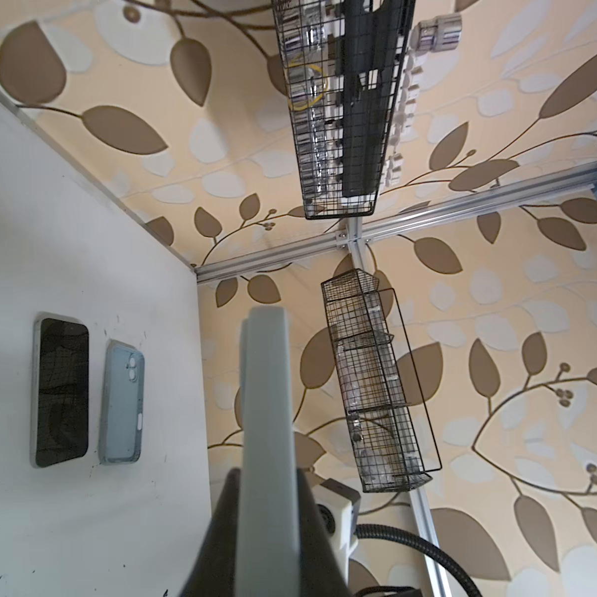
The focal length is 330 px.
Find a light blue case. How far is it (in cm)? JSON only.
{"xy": [120, 426], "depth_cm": 46.4}
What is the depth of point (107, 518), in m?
0.41
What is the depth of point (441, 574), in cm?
58.4
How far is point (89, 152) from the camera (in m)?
0.51
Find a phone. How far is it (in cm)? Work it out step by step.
Position in the image: (60, 384)
Endpoints: (33, 391), (88, 392)
Size in the image = sqrt((88 - 33)^2 + (392 - 391)^2) = 55 px
Actual size ≈ 6.2 cm
Depth = focal length * actual size / size in the image = 330 * 6.2 / 55 = 37.2 cm
